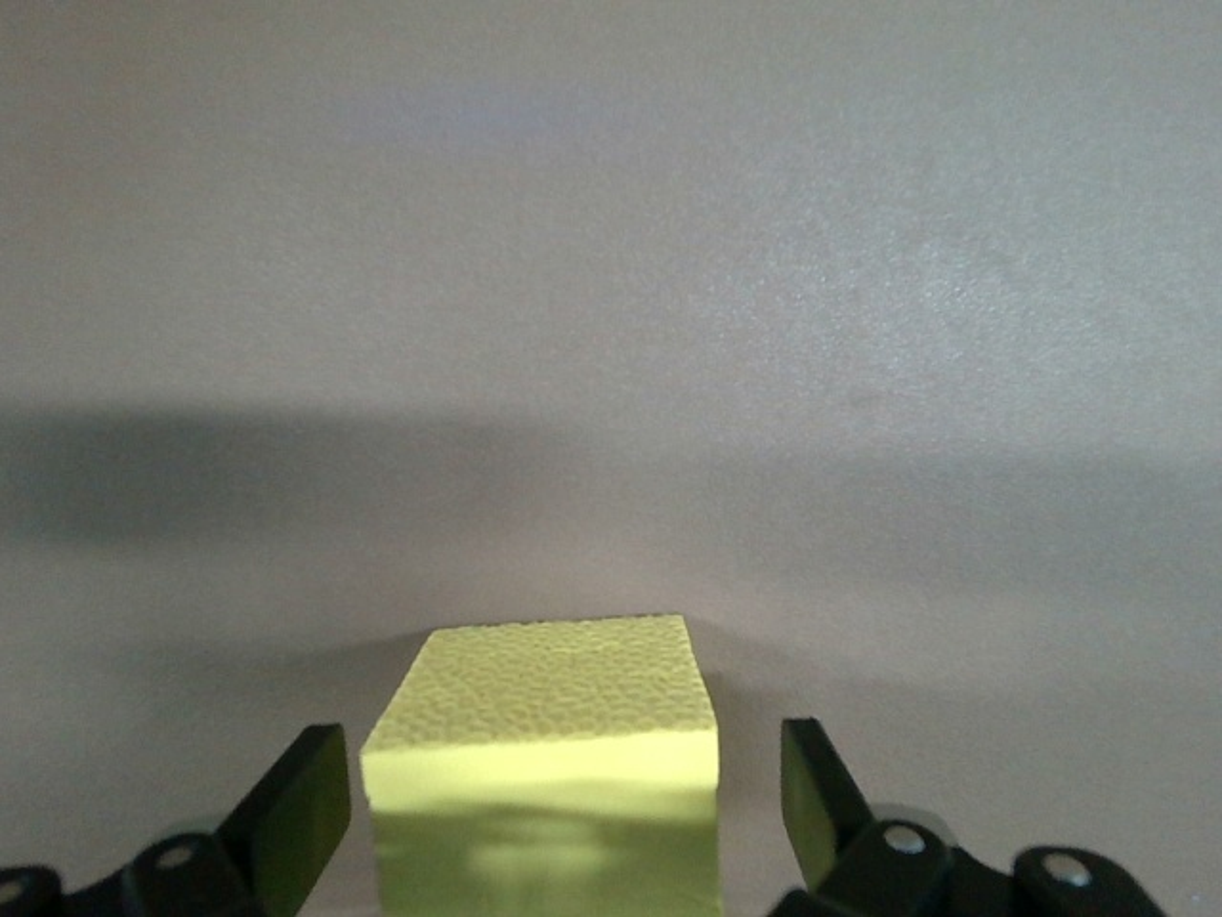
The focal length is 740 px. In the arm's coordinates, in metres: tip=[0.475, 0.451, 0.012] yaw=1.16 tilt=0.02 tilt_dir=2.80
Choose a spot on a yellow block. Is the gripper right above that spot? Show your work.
Yellow block: at (545, 765)
Spot straight below the gripper: (566, 730)
Offset right in the picture ≈ -0.001 m
Offset up in the picture ≈ 0.015 m (measured parallel to the ground, though from here the point appears below the landing spot)
Picture right, in the arm's axes = (cos(yaw), sin(yaw)) = (cos(1.16), sin(1.16)) = (0.399, 0.917)
Picture up, in the arm's axes = (-sin(yaw), cos(yaw)) = (-0.917, 0.399)
Move = offset right · picture right + offset up · picture up = -0.001 · (0.399, 0.917) + 0.015 · (-0.917, 0.399) = (-0.014, 0.005) m
Target = tip + move = (0.475, 0.451) + (-0.014, 0.005) = (0.461, 0.456) m
Distance to move = √((-0.014)² + 0.005²) = 0.015 m
Lined up (within 0.02 m)? 0.015 < 0.02, so yes
